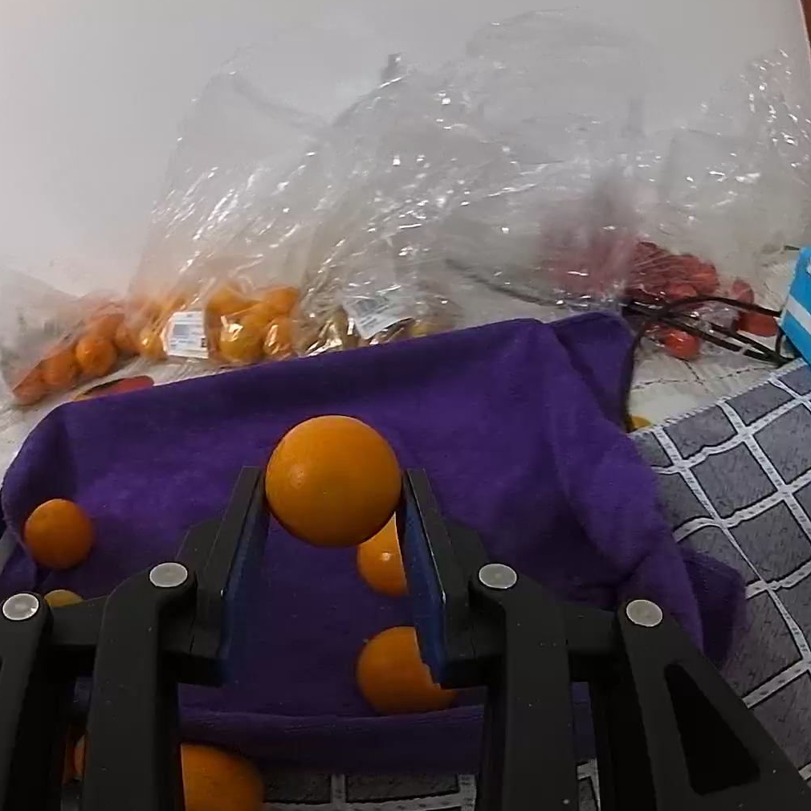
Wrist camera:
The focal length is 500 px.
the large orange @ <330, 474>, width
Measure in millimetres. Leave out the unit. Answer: 30
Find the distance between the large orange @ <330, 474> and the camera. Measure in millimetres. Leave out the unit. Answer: 101
